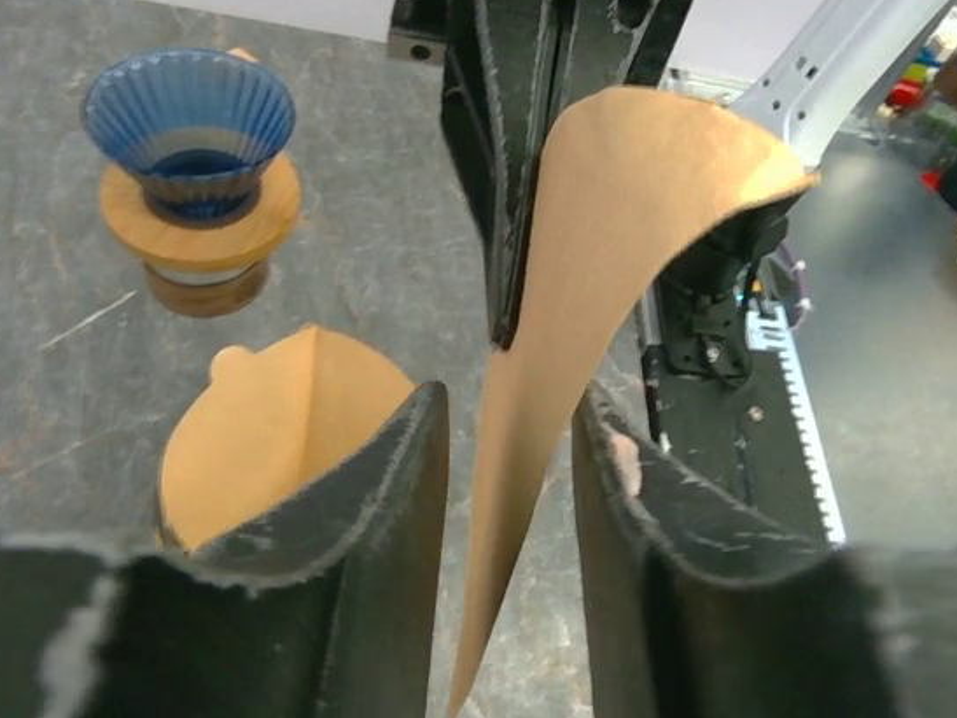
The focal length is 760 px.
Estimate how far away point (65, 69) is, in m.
0.640
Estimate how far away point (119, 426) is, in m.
0.462
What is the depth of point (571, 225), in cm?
13.8
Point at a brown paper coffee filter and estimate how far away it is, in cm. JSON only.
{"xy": [296, 403], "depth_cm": 32.7}
